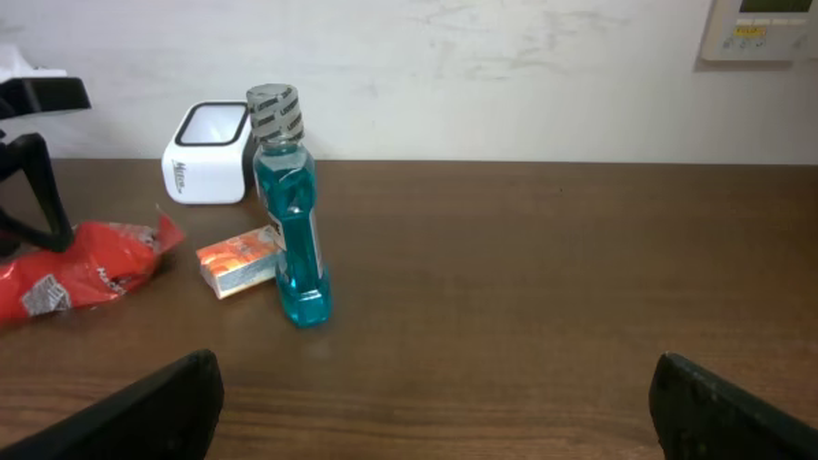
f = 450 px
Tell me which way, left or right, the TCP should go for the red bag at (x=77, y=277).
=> My answer: left.
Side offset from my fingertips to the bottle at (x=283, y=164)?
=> It comes to 0.095 m left.
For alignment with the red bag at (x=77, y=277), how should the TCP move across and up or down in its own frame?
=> The gripper should go 0.279 m left and 0.117 m down.
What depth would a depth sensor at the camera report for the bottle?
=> Approximately 0.278 m.
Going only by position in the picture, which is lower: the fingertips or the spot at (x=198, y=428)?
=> In the picture, the spot at (x=198, y=428) appears lower than the fingertips.
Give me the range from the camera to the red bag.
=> 0.342 m or so.
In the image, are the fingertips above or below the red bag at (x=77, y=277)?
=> The fingertips appear below the red bag at (x=77, y=277) in the image.
